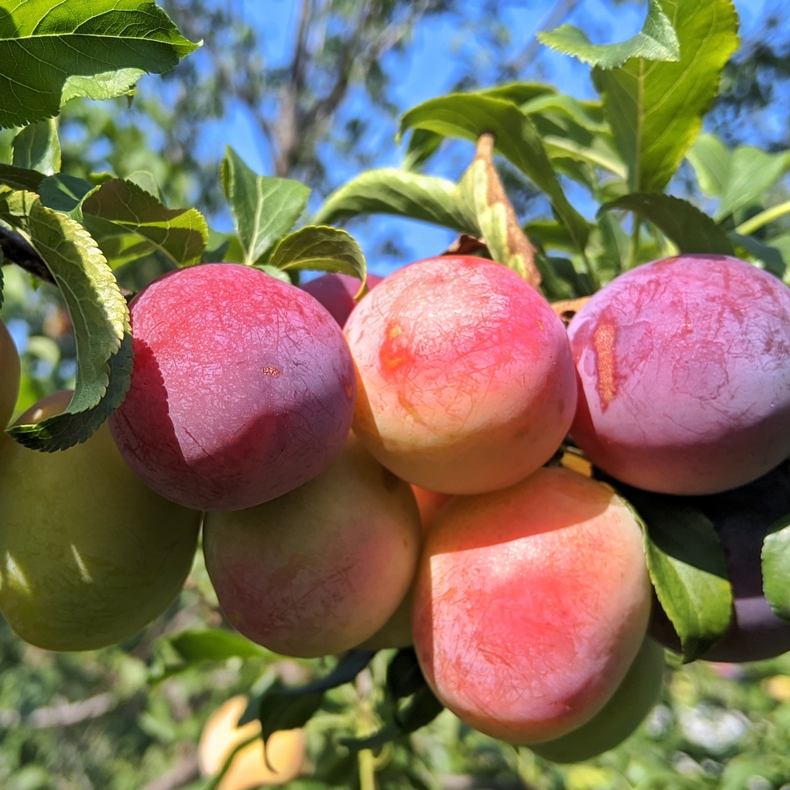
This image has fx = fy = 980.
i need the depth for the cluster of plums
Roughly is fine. It's 20 centimeters away.
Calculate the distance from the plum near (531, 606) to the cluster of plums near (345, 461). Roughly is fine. 5 centimeters
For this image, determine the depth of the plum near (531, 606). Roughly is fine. Its depth is about 20 centimeters.
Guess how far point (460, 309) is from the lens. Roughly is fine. I'd estimate 19 centimeters.
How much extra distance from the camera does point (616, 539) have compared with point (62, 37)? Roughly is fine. 4 centimeters behind.
